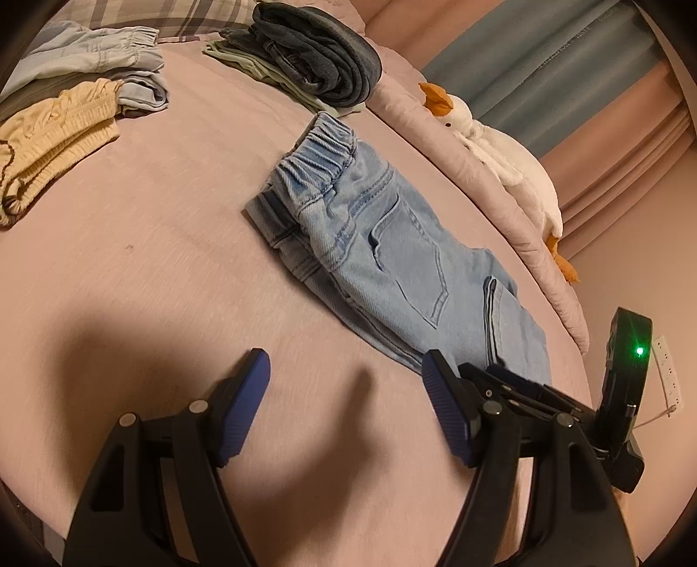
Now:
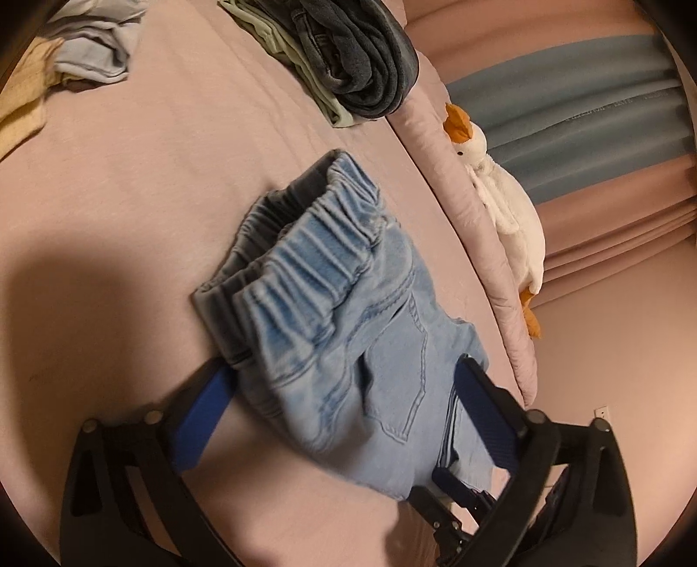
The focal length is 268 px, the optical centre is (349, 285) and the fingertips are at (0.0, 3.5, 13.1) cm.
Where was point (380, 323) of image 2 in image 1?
[375, 208]
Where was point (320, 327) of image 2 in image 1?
[323, 184]
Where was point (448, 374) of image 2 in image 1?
[477, 294]
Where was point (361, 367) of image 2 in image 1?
[370, 239]
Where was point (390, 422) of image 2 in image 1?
[415, 303]
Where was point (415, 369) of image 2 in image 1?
[432, 273]
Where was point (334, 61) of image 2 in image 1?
[307, 71]
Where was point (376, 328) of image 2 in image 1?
[373, 212]
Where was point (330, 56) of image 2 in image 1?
[303, 69]
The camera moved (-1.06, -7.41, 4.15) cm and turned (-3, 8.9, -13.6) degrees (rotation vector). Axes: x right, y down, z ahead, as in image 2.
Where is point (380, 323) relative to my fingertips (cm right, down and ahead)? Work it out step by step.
Match in image 1: (375, 208)
Lens distortion: small
Corrected for the turn = (375, 208) rotated by (3, -8.9, 13.6) degrees = (353, 197)
Disparity in y = 197 − 323 = -126 px
Pixels from centre = 197 − 285 = -88 px
Depth = (focal length × move down − pixels from centre × move ahead) ÷ disparity = (268 × (-7.41) − (-88) × 4.15) ÷ (-126) = (-1985.88 − (-365.2)) ÷ (-126) = -1620.68 ÷ (-126) = 12.9 cm
Right of the camera = (x − centre x) × depth ÷ focal length = (380 − 349) × 12.9 ÷ 268 = 1.5 cm
Down from the camera = (y − centre y) × depth ÷ focal length = (323 − 285) × 12.9 ÷ 268 = 1.8 cm
Offset = (right, down, depth) − fingertips = (1.5, 1.8, 12.9) − (0.0, 3.5, 13.1) = (1.5, -1.7, -0.2) cm
Between the fingers? maybe
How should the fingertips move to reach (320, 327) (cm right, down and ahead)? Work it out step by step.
Match in image 1: (323, 184)
Lens distortion: small
Corrected for the turn = (323, 184) rotated by (3, -8.9, 13.6) degrees = (307, 157)
Disparity in y = 157 − 327 = -170 px
Pixels from centre = 157 − 285 = -128 px
Depth = (focal length × move down − pixels from centre × move ahead) ÷ disparity = (268 × (-7.41) − (-128) × 4.15) ÷ (-170) = (-1985.88 − (-531.2)) ÷ (-170) = -1454.68 ÷ (-170) = 8.6 cm
Right of the camera = (x − centre x) × depth ÷ focal length = (320 − 349) × 8.6 ÷ 268 = -0.9 cm
Down from the camera = (y − centre y) × depth ÷ focal length = (327 − 285) × 8.6 ÷ 268 = 1.3 cm
Offset = (right, down, depth) − fingertips = (-0.9, 1.3, 8.6) − (0.0, 3.5, 13.1) = (-0.9, -2.2, -4.5) cm
Between the fingers? no
